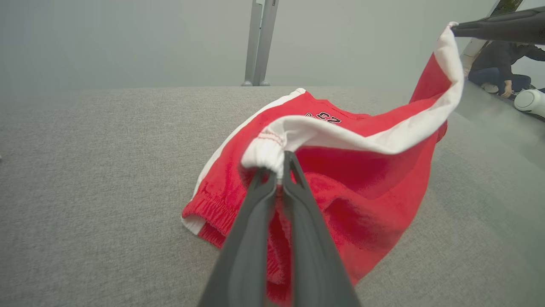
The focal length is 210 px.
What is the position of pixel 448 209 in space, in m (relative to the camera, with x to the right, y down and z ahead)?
(0.214, 0.076, 0.245)

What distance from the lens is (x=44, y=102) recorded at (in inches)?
10.09

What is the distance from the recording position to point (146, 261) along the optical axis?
0.476 ft

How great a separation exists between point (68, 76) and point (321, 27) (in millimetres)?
735

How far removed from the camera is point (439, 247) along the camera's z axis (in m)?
0.20

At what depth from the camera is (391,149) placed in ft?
0.39

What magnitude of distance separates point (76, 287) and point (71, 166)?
0.376 ft

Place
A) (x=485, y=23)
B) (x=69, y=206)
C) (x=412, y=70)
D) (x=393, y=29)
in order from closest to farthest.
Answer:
1. (x=69, y=206)
2. (x=485, y=23)
3. (x=393, y=29)
4. (x=412, y=70)

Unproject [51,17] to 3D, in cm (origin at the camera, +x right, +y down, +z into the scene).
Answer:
(-48.2, -28.2, 41.8)

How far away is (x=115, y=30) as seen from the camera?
480 millimetres

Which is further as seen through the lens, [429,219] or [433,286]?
[429,219]

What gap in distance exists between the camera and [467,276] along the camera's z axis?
191 mm

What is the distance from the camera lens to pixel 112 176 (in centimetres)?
18.8

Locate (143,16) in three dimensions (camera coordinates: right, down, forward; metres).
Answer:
(-0.310, -0.313, 0.486)

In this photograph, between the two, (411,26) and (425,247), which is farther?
(411,26)

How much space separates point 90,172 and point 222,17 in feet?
1.72

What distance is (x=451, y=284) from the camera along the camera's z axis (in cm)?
18.1

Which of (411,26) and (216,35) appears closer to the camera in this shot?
(216,35)

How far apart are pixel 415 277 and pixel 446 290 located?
32 mm

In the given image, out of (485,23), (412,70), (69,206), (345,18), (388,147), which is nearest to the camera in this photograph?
(388,147)

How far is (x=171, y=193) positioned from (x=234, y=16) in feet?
1.80

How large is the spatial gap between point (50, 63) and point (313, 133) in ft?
2.26

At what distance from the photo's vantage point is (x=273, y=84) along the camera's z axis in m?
0.76
